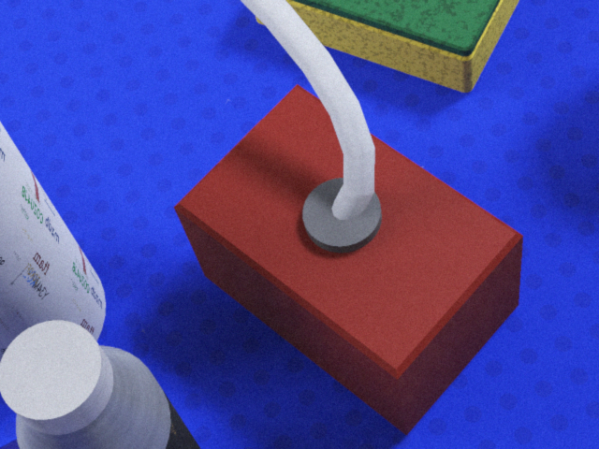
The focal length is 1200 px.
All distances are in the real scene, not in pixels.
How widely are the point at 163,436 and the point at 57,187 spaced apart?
179mm

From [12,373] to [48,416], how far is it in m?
0.02

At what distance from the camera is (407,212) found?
0.42 metres

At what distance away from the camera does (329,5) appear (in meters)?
0.51

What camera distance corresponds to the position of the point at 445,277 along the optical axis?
0.41 m

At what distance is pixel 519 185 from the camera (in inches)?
19.36

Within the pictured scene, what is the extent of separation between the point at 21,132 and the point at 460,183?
197 mm

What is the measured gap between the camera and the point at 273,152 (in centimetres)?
44.2

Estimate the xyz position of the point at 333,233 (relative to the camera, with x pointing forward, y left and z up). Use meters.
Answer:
(0.417, -0.012, -0.003)

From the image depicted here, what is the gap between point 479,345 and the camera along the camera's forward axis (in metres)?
0.45

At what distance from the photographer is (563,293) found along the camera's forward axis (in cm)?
46.7

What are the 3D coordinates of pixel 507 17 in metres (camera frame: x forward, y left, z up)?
(0.525, -0.091, 0.090)

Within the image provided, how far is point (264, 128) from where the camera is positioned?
447 millimetres

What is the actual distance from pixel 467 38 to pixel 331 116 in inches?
4.20

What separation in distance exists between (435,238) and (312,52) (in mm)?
77

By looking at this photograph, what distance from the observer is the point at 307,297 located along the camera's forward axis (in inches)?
16.21

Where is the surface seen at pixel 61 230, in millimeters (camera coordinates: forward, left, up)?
(435, 86, -2)
